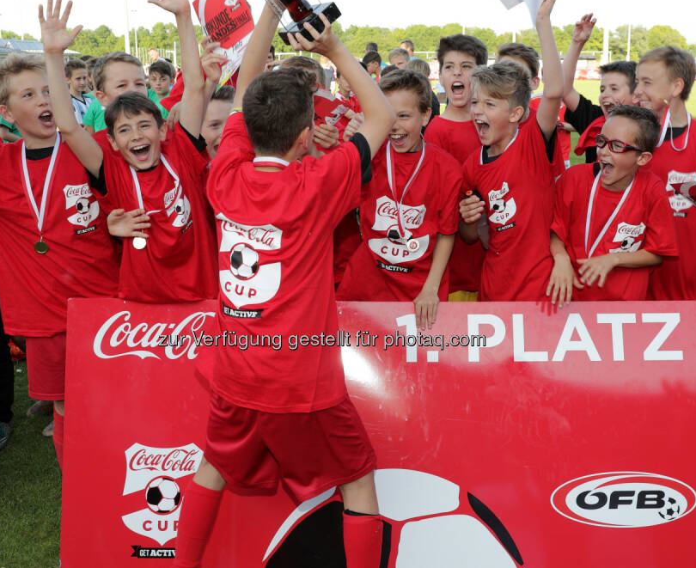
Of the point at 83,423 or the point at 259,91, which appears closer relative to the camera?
the point at 259,91

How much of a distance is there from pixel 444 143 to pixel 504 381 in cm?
190

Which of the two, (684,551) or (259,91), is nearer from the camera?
(259,91)

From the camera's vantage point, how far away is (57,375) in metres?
4.02

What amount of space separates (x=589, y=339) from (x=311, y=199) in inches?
65.8

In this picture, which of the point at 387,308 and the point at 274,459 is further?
the point at 387,308

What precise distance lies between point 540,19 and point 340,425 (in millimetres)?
2301

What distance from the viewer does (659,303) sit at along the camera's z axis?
3.58 meters

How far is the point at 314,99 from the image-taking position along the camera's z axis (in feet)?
13.6

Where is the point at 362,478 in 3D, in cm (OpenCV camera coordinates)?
(6, 83, 308)

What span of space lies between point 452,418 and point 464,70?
9.65ft

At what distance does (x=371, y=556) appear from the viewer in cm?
303

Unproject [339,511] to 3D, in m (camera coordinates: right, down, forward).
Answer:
(-0.04, 1.11, 3.51)

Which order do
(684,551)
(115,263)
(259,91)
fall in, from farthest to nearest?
(115,263)
(684,551)
(259,91)

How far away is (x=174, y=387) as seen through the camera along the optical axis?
362cm

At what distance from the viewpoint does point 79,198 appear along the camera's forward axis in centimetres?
386

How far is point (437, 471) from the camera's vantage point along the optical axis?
3.50 m

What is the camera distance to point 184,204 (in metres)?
3.78

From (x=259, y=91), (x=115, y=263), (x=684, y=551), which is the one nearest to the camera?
(x=259, y=91)

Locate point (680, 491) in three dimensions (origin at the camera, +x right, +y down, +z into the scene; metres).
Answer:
(1.57, 0.98, 3.45)

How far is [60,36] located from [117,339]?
4.98 ft

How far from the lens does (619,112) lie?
383cm

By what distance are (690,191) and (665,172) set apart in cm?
43
